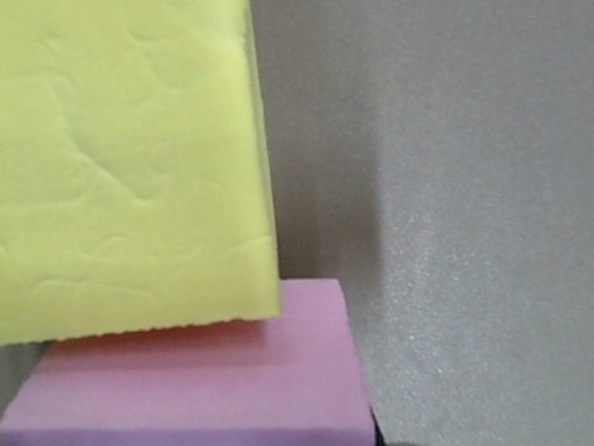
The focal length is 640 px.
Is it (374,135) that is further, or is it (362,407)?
(374,135)

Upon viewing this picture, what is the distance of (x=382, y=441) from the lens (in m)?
0.128

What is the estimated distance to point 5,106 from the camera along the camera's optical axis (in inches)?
4.12

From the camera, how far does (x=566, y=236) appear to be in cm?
17.7

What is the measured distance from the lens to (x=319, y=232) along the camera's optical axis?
0.173 metres

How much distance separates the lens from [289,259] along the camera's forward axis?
0.572 feet

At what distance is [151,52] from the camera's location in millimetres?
104

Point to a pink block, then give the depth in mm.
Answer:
(185,433), 100 mm

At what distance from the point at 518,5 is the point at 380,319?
8.9 cm

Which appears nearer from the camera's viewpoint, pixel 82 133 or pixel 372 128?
pixel 82 133

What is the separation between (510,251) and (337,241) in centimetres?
4.6

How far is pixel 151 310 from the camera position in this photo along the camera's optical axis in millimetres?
113

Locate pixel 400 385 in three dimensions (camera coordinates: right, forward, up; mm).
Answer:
(29, 185, -45)

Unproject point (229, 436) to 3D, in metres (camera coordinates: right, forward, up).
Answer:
(-0.010, 0.101, -0.033)

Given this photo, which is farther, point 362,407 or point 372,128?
point 372,128

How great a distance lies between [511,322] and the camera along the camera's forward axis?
7.17 inches

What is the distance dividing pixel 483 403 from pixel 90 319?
4.74 inches
